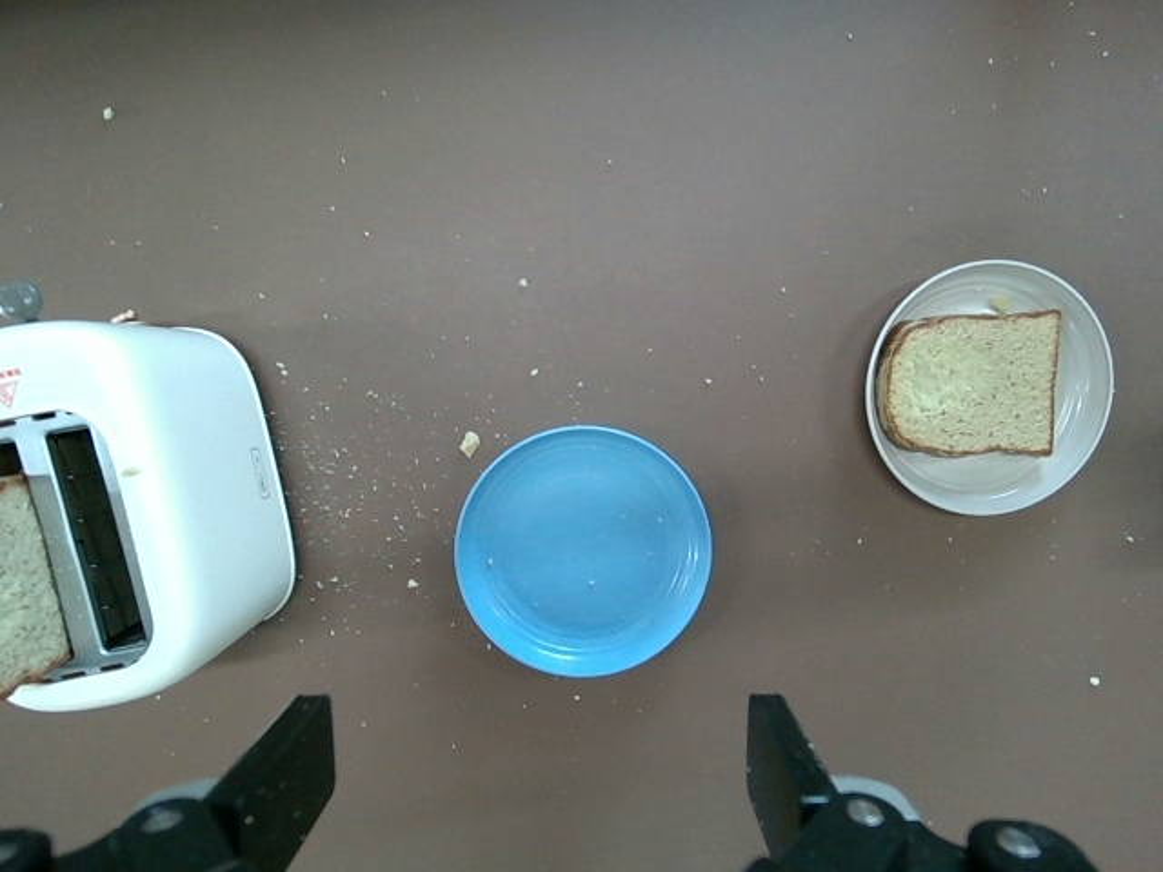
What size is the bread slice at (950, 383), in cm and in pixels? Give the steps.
True size ≈ 14.1 cm
Edges: (876, 383), (1054, 383)
Size in pixels = 1054 − 876 = 178 px
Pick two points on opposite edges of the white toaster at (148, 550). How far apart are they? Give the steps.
True size ≈ 21.8 cm
Edges: (139, 325), (155, 692)
Size in pixels = √((155 − 139)² + (692 − 325)²) = 367 px
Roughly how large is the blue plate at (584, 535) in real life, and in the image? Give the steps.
True size ≈ 19.6 cm
Edges: (464, 512), (704, 592)
Size in pixels = √((704 − 464)² + (592 − 512)²) = 253 px
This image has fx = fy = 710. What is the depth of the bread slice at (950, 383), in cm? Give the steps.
Distance = focal length × true size ÷ size in pixels = 710 × 14.1 ÷ 178 = 56.2 cm
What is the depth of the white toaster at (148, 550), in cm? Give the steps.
Distance = focal length × true size ÷ size in pixels = 710 × 21.8 ÷ 367 = 42.2 cm
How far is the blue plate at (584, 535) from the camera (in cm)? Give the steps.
Distance = focal length × true size ÷ size in pixels = 710 × 19.6 ÷ 253 = 55.0 cm
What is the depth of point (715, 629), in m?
0.576
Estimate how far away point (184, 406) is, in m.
0.423
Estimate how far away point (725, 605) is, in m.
0.574
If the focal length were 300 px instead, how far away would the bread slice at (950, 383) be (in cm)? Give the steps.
Distance = focal length × true size ÷ size in pixels = 300 × 14.1 ÷ 178 = 23.8 cm
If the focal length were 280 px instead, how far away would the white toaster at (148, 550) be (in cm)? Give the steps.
Distance = focal length × true size ÷ size in pixels = 280 × 21.8 ÷ 367 = 16.6 cm
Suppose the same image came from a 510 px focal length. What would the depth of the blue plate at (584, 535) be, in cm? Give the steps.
Distance = focal length × true size ÷ size in pixels = 510 × 19.6 ÷ 253 = 39.5 cm
